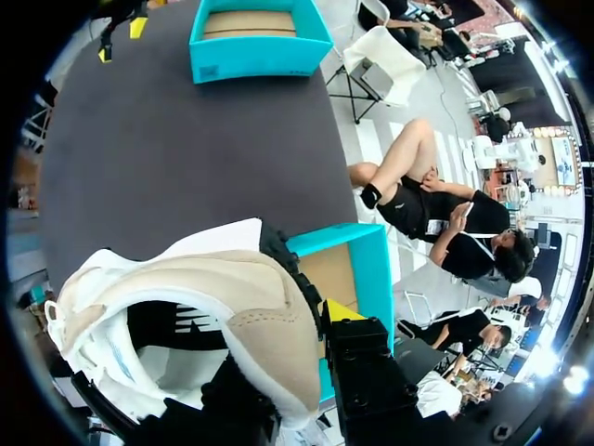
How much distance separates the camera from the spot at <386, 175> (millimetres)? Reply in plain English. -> Seen from the camera, the spot at <386, 175> lies at a depth of 710mm.
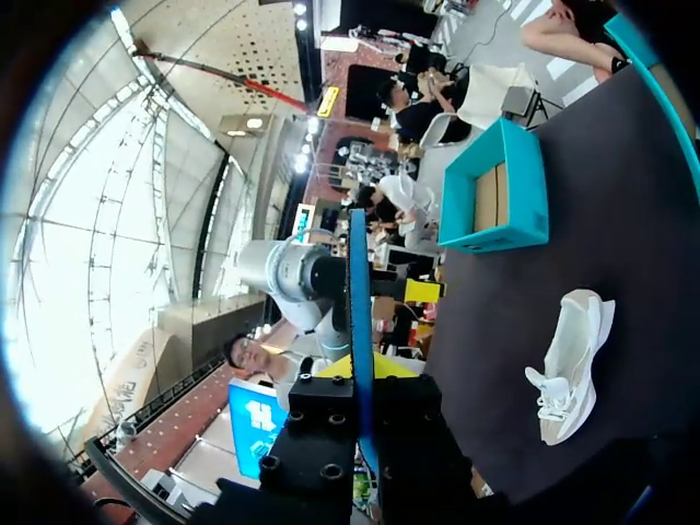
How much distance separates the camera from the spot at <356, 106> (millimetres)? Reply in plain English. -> Seen from the camera, the spot at <356, 106> lies at a depth of 5067mm.
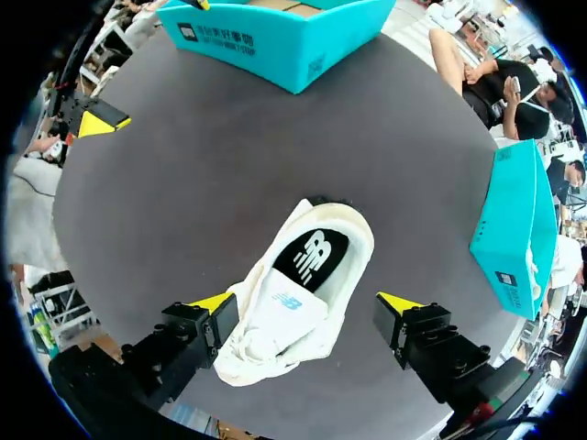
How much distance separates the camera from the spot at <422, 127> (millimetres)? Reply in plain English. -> Seen from the camera, the spot at <422, 127> lies at a depth of 265mm.
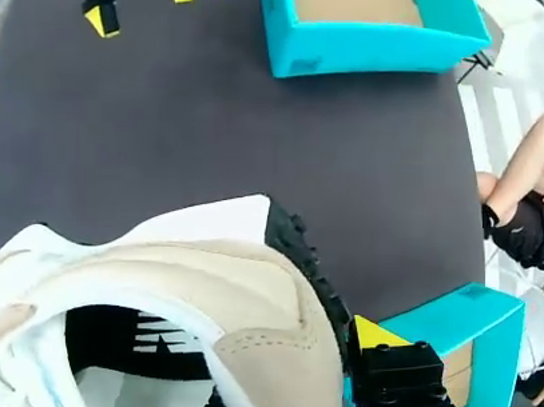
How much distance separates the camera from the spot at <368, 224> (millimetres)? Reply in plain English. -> Seen from the camera, the spot at <368, 224> lies at a depth of 401mm.
